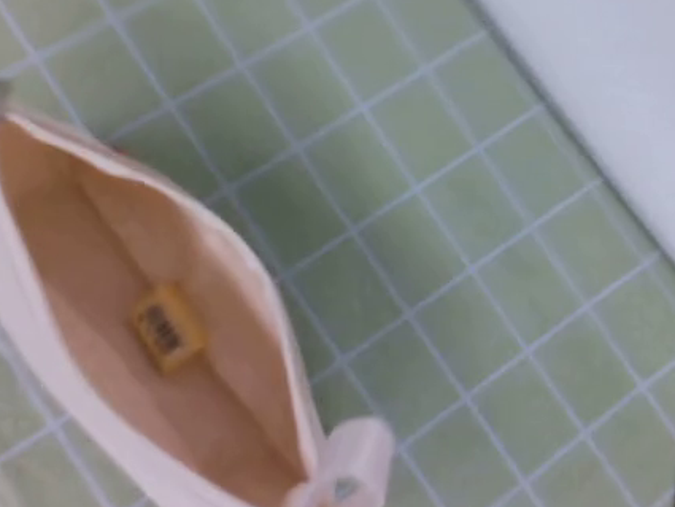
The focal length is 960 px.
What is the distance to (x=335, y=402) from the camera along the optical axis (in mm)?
454

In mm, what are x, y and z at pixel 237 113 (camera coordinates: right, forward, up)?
(-49, 471, 68)

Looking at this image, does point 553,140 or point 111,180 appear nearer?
point 111,180

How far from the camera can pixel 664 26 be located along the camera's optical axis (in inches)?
16.05

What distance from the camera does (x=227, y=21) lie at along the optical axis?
0.478 metres

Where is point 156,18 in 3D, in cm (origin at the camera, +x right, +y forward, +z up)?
(-8.8, 47.1, 11.5)

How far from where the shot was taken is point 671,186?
474 millimetres

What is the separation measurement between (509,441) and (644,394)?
7.7cm

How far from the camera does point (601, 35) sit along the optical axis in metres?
0.448

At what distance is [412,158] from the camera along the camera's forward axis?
1.591 ft

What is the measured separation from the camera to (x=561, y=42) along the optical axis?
475 millimetres

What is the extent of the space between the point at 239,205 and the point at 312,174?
4.0cm

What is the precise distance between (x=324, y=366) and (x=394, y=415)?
0.134ft

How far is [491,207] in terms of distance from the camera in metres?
0.488

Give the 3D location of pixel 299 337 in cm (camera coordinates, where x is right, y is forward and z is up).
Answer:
(-1.8, 45.5, -4.0)

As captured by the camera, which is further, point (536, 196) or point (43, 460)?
point (536, 196)

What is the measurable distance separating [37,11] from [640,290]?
32.9 cm

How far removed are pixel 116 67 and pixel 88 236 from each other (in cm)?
8.5

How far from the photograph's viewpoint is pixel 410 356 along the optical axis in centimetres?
46.5

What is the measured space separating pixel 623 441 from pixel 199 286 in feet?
0.731

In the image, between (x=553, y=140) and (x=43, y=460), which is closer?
(x=43, y=460)
